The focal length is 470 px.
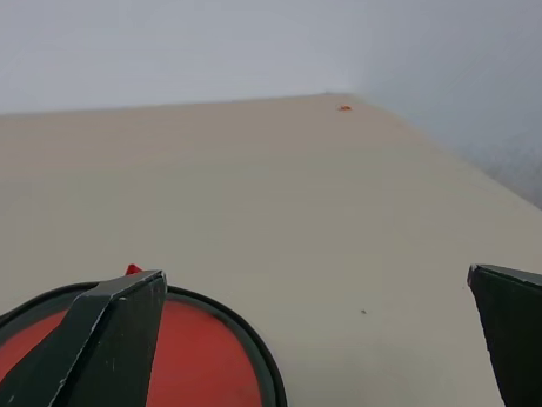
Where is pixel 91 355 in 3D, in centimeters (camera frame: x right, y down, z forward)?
(-2.5, 2.2, 6.4)

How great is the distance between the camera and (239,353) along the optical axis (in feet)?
0.751

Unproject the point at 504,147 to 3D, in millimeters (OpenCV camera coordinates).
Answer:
(449, -106, 899)

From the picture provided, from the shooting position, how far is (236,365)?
222 millimetres

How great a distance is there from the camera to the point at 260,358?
225mm

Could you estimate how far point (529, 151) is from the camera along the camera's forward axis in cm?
92.7

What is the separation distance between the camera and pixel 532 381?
0.078 metres

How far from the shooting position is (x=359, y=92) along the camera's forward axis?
75.7 centimetres

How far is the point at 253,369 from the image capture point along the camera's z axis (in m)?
0.220

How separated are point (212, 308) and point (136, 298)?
177 mm

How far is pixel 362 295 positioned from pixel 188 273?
0.387 ft

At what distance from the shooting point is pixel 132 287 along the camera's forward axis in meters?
0.083

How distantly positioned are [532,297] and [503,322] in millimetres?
11

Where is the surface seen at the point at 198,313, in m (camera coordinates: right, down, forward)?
(-0.040, 0.061, 0.253)

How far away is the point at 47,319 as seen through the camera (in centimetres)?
21.9
